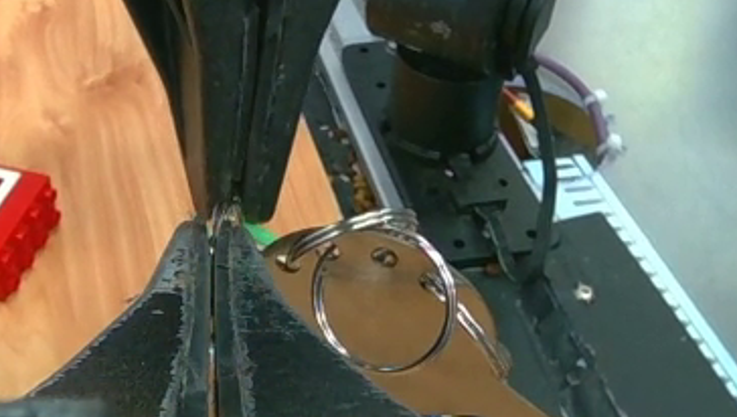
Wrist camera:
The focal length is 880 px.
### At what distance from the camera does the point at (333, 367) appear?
9.0 centimetres

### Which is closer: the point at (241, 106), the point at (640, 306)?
the point at (241, 106)

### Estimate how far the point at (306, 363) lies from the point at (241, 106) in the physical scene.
7.1 centimetres

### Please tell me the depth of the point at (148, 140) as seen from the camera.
51.8 centimetres

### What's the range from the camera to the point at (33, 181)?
43.7 centimetres

